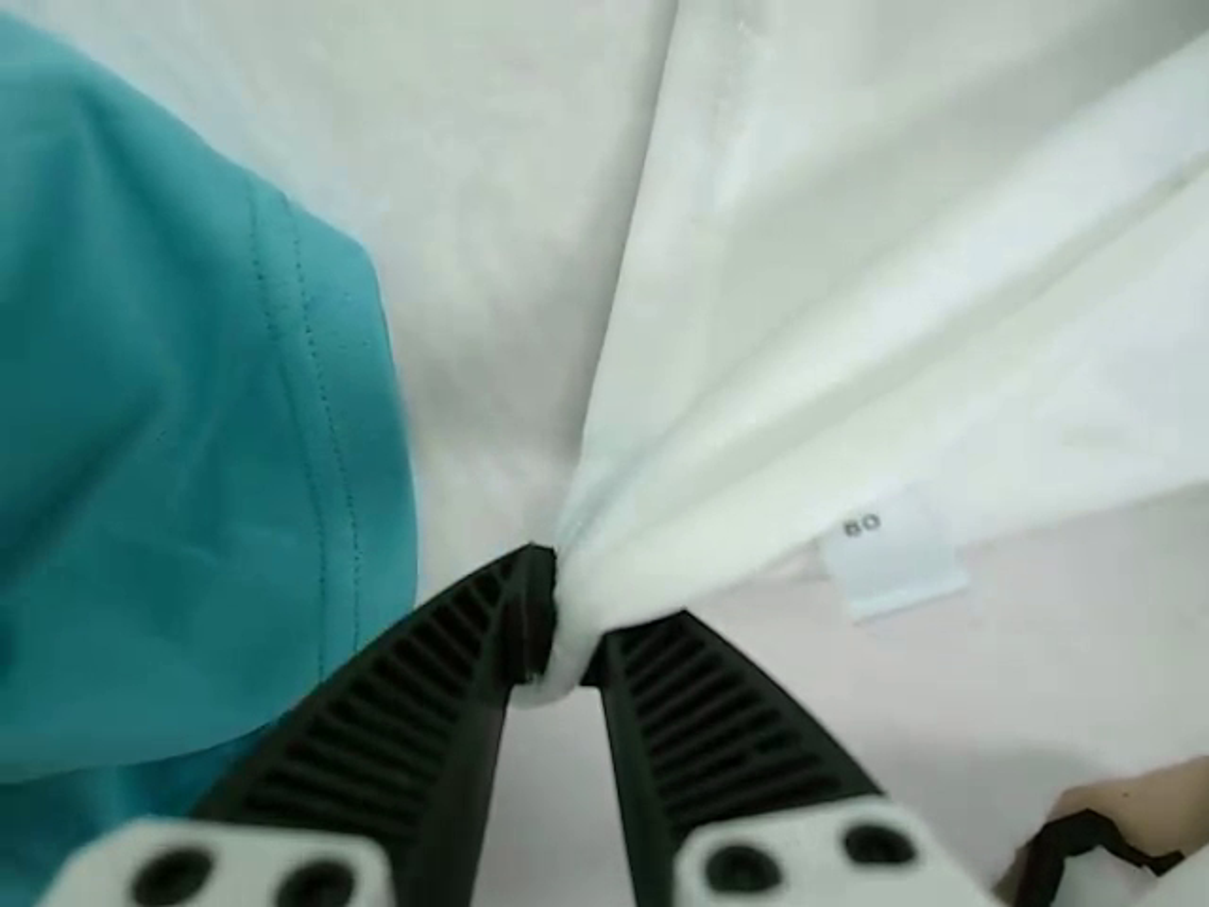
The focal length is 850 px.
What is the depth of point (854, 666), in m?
0.195
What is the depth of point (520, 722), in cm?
20.4
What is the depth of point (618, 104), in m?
0.152
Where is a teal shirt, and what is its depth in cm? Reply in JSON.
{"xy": [170, 435], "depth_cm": 16.8}
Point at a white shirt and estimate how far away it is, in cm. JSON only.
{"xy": [849, 282], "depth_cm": 15.7}
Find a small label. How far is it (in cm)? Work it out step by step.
Location: (888, 560)
Edges: (837, 585), (948, 529)
Size in the image = √((948 - 837)² + (585 - 529)²) = 124 px
Physical size ≈ 2.6 cm
Distance = focal length × physical size / size in the image = 850 × 2.6 / 124 = 17.8 cm
